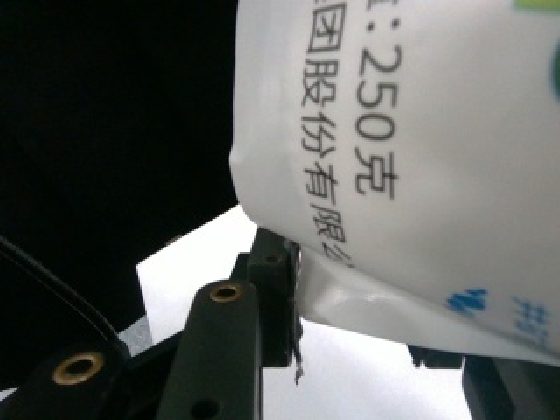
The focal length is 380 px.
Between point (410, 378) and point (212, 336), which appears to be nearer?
point (212, 336)

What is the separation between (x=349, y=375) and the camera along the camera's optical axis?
0.637 ft

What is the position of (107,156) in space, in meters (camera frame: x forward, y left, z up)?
(0.925, 0.401, 0.125)

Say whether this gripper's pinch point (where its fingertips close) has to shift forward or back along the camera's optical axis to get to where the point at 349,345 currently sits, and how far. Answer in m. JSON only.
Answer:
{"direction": "forward", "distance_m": 0.097}

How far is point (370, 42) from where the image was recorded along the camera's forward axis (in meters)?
0.05

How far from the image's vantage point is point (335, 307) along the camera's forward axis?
7.8 centimetres

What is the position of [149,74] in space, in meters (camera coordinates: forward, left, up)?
(0.895, 0.296, 0.311)

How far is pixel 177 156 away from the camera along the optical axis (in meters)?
0.98

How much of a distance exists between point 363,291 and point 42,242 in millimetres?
1050

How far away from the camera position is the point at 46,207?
940mm

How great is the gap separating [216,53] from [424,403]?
34.75 inches

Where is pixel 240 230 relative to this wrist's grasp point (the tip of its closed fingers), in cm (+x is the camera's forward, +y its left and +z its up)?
(25.8, 5.5, -1.3)

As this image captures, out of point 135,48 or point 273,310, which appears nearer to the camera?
point 273,310

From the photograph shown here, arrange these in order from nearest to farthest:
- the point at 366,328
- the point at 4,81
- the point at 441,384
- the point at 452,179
1. the point at 452,179
2. the point at 366,328
3. the point at 441,384
4. the point at 4,81

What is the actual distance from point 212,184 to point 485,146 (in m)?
1.01

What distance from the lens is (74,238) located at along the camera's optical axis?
0.98 m

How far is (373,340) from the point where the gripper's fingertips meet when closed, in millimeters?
118

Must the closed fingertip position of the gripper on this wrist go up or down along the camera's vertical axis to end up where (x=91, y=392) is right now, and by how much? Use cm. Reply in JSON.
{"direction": "down", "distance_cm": 2.0}

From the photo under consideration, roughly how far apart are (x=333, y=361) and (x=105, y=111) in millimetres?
860

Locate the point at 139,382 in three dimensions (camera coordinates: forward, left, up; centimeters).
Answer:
(6.8, 2.4, -3.0)

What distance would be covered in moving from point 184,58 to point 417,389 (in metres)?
0.89

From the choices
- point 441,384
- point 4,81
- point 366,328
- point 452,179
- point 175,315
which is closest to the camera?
point 452,179

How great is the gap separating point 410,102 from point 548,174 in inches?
0.74

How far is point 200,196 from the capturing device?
103.4cm

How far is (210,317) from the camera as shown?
68mm

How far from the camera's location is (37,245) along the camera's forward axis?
0.94m

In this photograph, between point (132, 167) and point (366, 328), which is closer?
point (366, 328)
